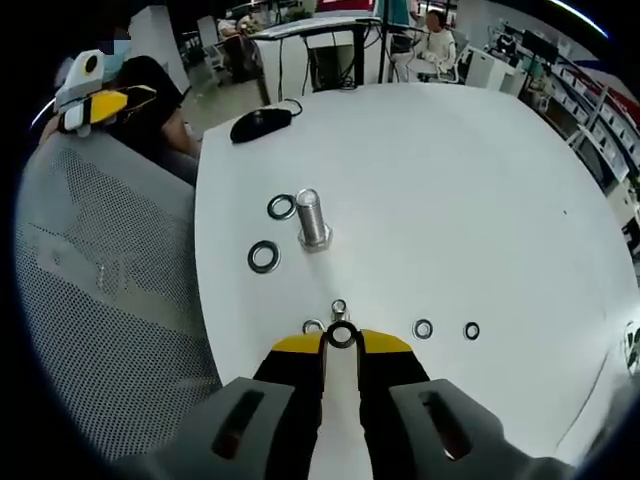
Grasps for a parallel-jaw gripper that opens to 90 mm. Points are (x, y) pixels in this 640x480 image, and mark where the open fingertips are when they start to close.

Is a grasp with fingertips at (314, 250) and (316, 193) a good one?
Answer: Yes

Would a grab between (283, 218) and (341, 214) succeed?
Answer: Yes

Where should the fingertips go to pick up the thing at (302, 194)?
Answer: [[275, 225], [350, 220]]

